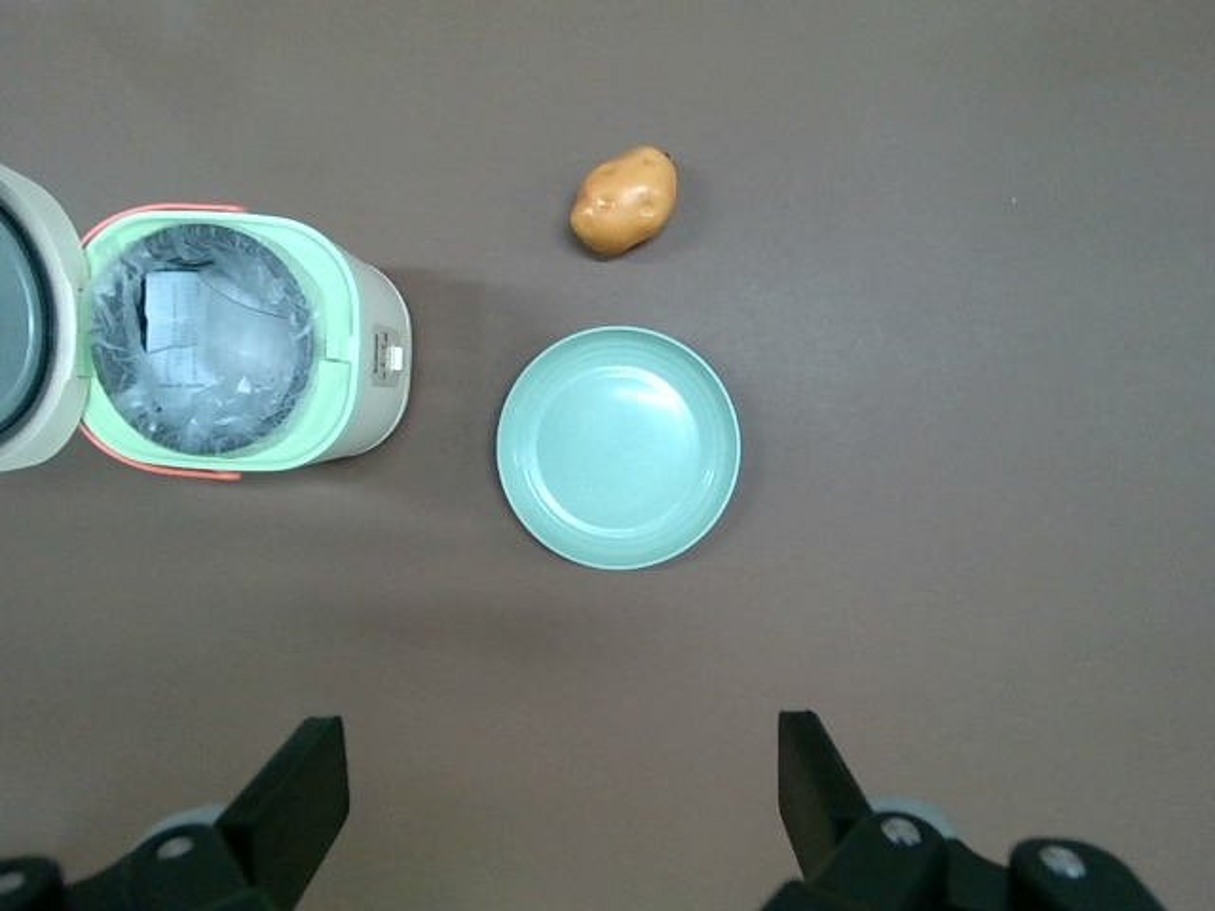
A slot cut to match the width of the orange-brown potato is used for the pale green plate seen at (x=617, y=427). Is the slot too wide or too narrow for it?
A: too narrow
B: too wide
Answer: A
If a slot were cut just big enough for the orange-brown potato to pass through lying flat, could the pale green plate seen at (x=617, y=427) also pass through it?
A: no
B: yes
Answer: A
